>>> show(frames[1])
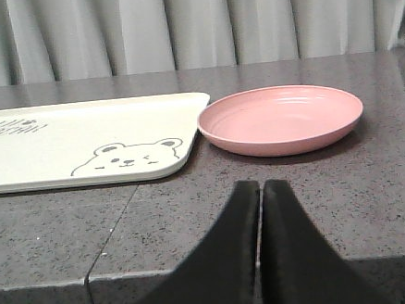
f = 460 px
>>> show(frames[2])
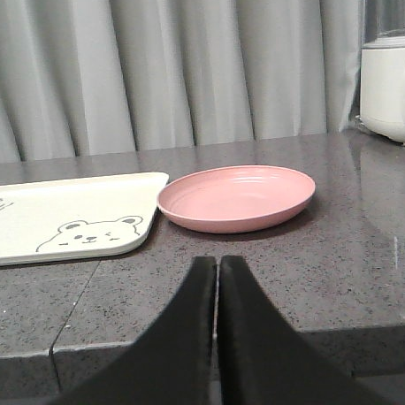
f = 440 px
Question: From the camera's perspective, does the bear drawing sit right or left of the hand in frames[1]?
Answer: left

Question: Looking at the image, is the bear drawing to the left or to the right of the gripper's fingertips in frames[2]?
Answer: left

